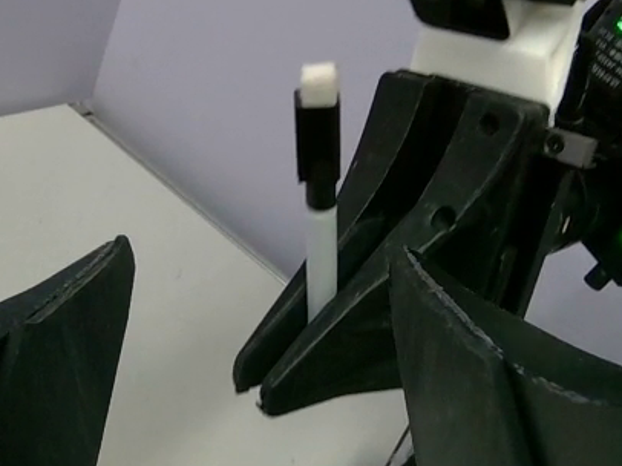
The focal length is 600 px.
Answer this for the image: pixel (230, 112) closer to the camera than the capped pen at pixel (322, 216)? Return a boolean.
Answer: false
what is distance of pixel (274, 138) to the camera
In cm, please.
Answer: Somewhere near 86 cm.
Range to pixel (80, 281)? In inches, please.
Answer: Looks like 4 in.
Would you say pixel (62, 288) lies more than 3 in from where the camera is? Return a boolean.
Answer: true
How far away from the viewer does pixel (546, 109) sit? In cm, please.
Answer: Around 20 cm.
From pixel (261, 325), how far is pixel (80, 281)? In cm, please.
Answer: It's about 9 cm.
